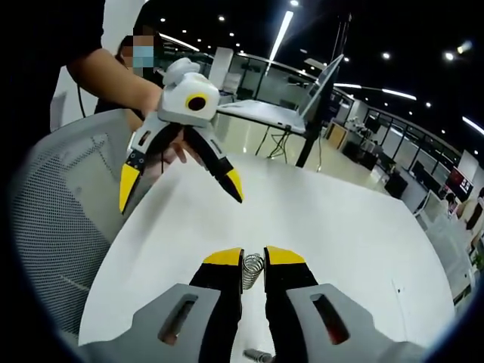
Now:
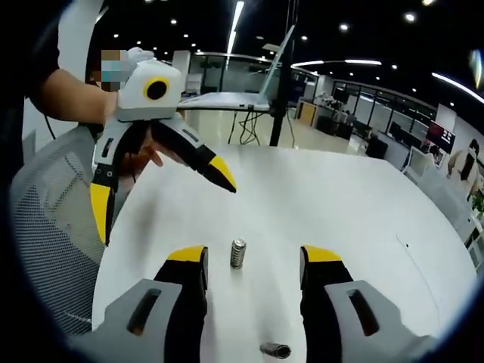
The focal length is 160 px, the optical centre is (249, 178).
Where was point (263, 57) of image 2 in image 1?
[303, 71]
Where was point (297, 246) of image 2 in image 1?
hidden
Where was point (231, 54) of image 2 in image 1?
[273, 62]
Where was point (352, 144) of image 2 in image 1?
[374, 175]
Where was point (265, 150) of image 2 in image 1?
[291, 170]
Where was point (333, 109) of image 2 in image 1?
[362, 136]
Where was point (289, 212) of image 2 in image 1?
[300, 235]
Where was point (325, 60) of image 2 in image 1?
[363, 85]
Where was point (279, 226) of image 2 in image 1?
[288, 246]
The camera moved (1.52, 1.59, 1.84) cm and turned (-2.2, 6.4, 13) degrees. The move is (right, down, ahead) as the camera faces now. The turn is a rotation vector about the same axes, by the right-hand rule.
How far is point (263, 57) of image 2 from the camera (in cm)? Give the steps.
Same point in image 1: (303, 71)
Lens distortion: too large to triangulate
Estimated depth ≈ 443.4 cm
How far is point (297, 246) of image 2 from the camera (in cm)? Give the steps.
Same point in image 1: hidden, so can't triangulate
Estimated depth ≈ 22.4 cm
